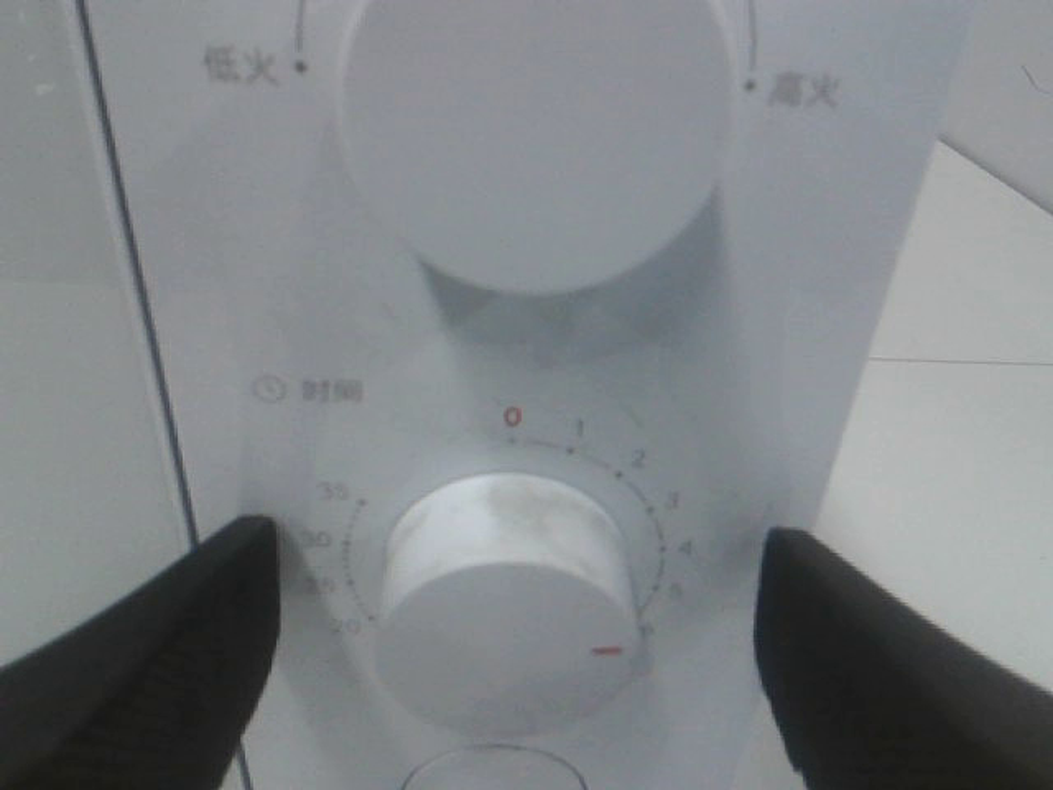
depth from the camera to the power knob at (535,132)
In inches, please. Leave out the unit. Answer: 2.9
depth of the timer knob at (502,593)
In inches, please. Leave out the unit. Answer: 4.1
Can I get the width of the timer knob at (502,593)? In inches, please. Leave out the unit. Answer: 1.3
